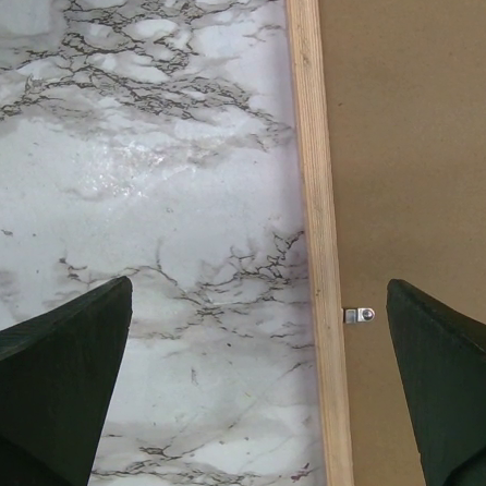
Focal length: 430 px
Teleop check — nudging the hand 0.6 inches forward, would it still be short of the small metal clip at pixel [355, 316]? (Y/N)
Y
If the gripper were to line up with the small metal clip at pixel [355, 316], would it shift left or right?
right
